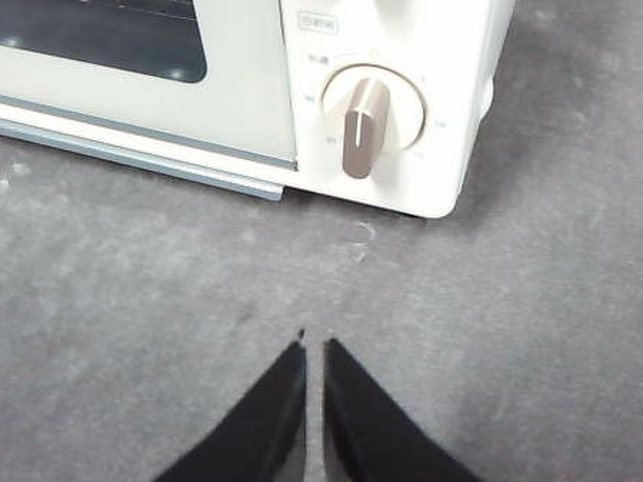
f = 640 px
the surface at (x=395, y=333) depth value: 256 millimeters
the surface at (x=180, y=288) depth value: 273 millimeters
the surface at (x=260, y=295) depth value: 270 millimeters
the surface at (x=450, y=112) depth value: 213 millimeters
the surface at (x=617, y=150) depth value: 313 millimeters
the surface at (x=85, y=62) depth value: 263 millimeters
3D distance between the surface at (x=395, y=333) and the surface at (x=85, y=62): 169 millimeters
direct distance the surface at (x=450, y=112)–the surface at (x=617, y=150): 141 millimeters
